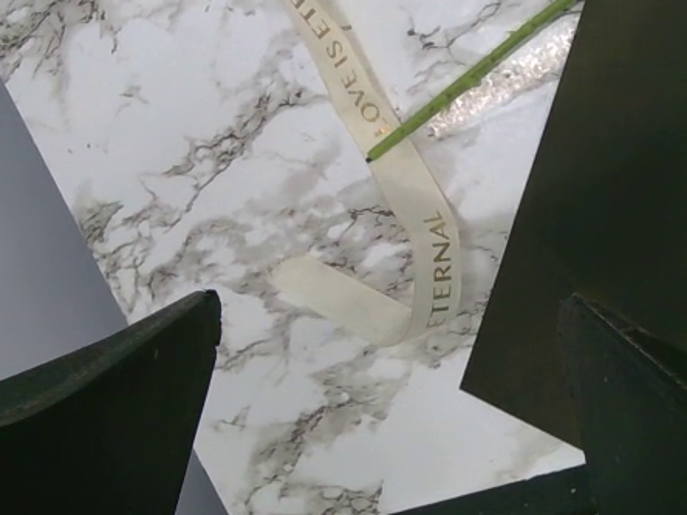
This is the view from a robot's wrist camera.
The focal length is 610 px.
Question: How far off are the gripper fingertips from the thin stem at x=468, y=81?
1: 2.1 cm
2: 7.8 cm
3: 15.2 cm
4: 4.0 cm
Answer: 3

